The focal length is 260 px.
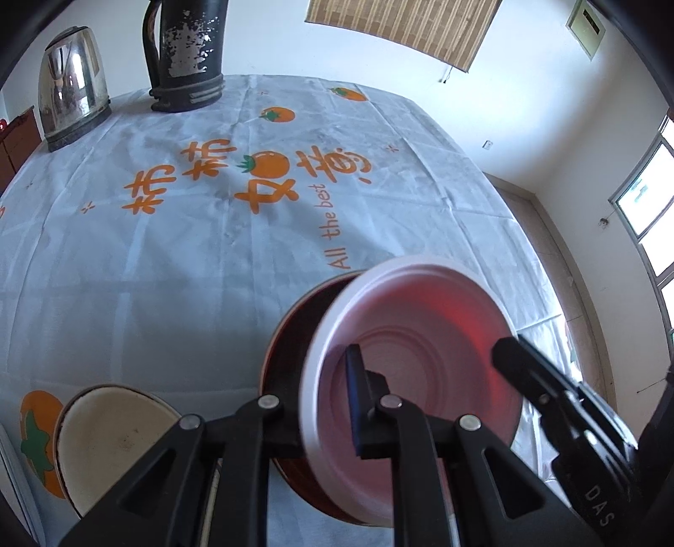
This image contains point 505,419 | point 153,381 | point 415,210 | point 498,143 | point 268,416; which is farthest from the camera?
point 498,143

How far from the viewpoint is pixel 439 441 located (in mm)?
63

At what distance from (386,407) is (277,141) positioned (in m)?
0.313

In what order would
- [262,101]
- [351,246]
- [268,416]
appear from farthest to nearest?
1. [262,101]
2. [351,246]
3. [268,416]

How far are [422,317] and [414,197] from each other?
7.99 inches

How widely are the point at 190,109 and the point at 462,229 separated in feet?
1.447

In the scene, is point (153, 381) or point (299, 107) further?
point (299, 107)

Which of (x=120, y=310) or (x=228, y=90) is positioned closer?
(x=120, y=310)

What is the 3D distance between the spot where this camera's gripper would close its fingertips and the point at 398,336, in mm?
40

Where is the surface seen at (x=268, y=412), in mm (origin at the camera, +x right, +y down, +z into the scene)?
(-19, 38, 71)

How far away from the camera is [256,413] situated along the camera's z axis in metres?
0.070

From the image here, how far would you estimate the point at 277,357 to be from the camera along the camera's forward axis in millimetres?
111

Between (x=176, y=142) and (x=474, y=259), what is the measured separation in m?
0.387

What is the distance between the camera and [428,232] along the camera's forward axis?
0.836 feet

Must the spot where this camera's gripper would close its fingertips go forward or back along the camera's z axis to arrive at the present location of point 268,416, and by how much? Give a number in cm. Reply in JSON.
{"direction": "back", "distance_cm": 6.0}

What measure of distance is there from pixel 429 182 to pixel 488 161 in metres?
2.431

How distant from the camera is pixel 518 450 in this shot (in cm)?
15.5

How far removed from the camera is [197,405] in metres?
0.132

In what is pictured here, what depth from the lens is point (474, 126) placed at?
63.49 inches

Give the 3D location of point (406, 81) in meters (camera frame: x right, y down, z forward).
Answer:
(0.531, -1.418, 1.292)

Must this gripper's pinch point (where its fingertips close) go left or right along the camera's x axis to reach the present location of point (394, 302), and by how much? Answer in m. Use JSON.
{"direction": "right", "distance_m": 0.033}

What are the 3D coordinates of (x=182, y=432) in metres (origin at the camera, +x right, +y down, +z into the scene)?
(-0.044, 0.043, 0.059)

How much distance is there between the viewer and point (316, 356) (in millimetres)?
83

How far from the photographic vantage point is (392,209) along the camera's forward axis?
0.847 ft

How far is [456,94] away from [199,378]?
7.236ft

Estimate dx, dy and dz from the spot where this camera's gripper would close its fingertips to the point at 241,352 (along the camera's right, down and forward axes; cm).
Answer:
(-5.7, 0.7, 2.6)
